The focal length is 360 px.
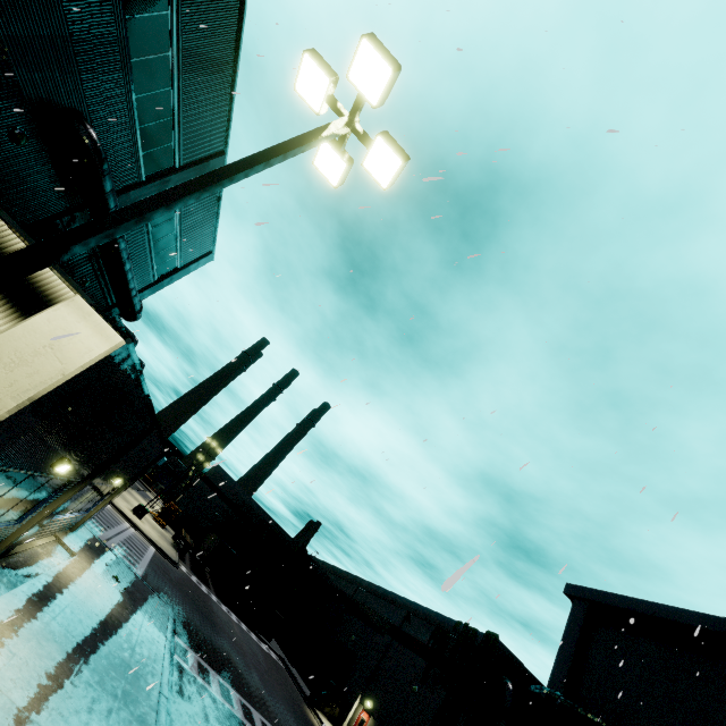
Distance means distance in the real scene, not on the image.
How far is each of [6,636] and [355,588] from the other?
136ft

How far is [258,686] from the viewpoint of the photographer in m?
21.9

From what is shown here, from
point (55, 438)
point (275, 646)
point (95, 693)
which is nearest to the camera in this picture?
point (55, 438)

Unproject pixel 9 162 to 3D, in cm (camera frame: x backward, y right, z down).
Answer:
(-1051, -1023, -580)

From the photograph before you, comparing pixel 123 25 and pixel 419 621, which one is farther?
pixel 419 621

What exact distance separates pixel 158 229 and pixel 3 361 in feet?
52.6

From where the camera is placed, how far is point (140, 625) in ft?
45.8

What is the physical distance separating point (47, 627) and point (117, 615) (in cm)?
484

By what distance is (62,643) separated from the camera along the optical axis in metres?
9.00

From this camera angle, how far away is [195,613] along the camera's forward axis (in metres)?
24.6

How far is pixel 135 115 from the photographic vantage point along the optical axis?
40.1ft

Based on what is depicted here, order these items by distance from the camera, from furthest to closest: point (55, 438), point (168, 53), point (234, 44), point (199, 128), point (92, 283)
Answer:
point (92, 283)
point (199, 128)
point (234, 44)
point (168, 53)
point (55, 438)

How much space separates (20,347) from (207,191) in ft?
10.6

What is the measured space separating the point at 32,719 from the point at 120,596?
9943 millimetres

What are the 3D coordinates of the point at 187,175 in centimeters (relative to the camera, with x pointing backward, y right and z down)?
(-1611, -778, -833)

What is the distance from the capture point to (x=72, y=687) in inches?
313

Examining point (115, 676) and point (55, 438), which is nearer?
point (55, 438)

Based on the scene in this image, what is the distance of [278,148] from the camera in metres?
5.39

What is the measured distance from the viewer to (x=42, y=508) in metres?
10.3

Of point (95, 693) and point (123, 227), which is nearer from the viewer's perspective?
point (123, 227)

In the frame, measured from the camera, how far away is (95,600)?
41.3ft

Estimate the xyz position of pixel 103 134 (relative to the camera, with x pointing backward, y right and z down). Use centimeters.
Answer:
(-1195, -853, -752)

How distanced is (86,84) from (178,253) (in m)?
11.1
